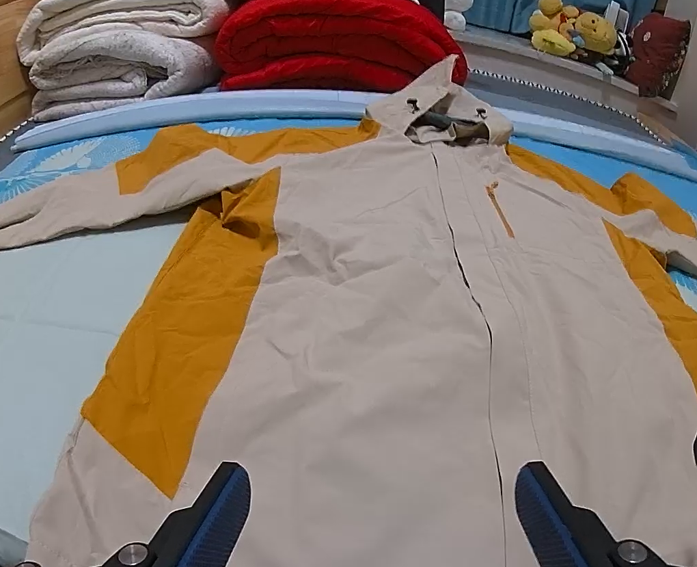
Does point (475,195) appear closer to the camera than point (649,494) in this picture? Answer: No.
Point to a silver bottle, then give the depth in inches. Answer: There isn't a silver bottle in this view.
Point to the long beige hooded coat. Answer: (387,336)
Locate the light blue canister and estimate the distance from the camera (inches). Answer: I can't tell, because I don't see any light blue canister.
Estimate the true distance between point (444,247) and point (432,18). Roughly is fine. Tell me briefly. Answer: Roughly 28 inches in a straight line.
